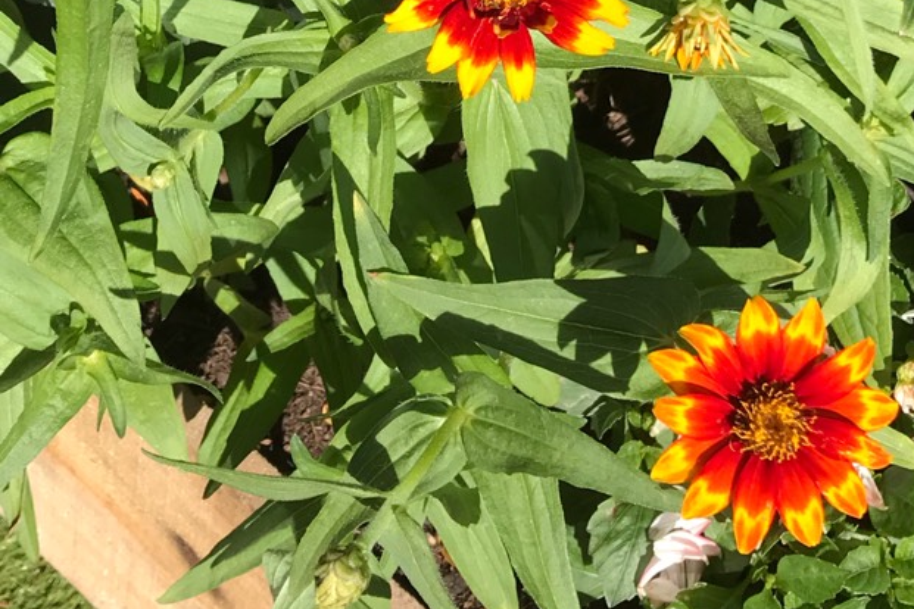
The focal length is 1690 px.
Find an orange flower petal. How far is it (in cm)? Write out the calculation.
Position in the image: (752, 505)
Edge pixels: (748, 552), (754, 456)
Size in pixels = sqrt((754 - 748)^2 + (552 - 456)^2) = 96 px
Actual size: about 1.7 cm
Distance = focal length * actual size / size in pixels = 1690 * 1.7 / 96 = 29.9 cm
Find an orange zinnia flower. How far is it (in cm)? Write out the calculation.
Position in the image: (769, 424)
Edge pixels: (680, 333), (863, 512)
Size in pixels = sqrt((863 - 680)^2 + (512 - 333)^2) = 256 px
Actual size: about 4.7 cm
Distance = focal length * actual size / size in pixels = 1690 * 4.7 / 256 = 31.0 cm
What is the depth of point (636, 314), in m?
0.337
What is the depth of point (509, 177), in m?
0.353
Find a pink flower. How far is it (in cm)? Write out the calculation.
Position in the image: (674, 558)
Edge pixels: (651, 603), (695, 520)
Size in pixels = sqrt((695 - 651)^2 + (603 - 520)^2) = 94 px
Actual size: about 2.2 cm
Distance = focal length * actual size / size in pixels = 1690 * 2.2 / 94 = 39.6 cm
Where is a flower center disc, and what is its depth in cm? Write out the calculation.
Position in the image: (770, 421)
Edge pixels: (752, 386), (789, 459)
Size in pixels = sqrt((789 - 752)^2 + (459 - 386)^2) = 82 px
Actual size: about 1.5 cm
Distance = focal length * actual size / size in pixels = 1690 * 1.5 / 82 = 30.9 cm
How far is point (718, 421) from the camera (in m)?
0.313
